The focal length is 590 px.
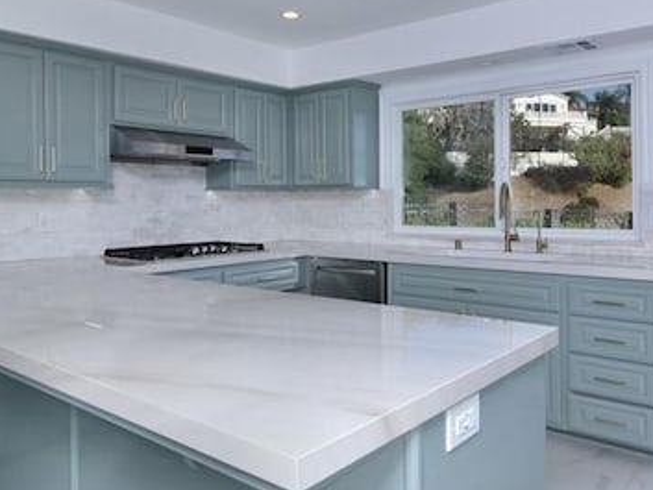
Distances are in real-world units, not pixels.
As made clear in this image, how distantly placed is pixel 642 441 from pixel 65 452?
2.55 m

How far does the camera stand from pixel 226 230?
15.3 feet

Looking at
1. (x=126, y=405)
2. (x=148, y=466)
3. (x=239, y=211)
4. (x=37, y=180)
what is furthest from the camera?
(x=239, y=211)

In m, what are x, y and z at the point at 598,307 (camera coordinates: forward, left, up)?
(2.95, -1.40, -0.32)

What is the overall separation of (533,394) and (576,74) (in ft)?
9.08

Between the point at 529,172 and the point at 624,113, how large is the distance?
685 mm

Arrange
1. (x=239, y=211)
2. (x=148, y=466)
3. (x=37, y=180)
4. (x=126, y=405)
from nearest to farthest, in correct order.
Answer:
(x=126, y=405) < (x=148, y=466) < (x=37, y=180) < (x=239, y=211)

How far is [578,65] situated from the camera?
356 centimetres

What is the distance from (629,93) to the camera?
342cm

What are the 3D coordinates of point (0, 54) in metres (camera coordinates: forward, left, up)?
(3.14, 1.65, 0.97)

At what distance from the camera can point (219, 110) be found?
419 cm

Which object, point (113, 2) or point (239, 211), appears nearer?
point (113, 2)

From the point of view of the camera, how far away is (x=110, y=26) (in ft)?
11.6

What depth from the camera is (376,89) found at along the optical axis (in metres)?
4.55

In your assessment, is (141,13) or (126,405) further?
(141,13)

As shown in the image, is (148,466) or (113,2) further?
(113,2)

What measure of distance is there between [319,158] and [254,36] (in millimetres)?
974

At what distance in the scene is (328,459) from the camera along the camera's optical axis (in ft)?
2.58

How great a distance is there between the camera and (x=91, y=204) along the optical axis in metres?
3.87

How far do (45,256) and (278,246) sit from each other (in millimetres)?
1588

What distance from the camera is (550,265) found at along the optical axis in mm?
3103

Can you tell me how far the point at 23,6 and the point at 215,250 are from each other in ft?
5.67

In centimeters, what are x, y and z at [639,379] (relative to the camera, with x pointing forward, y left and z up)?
(282, -155, -67)
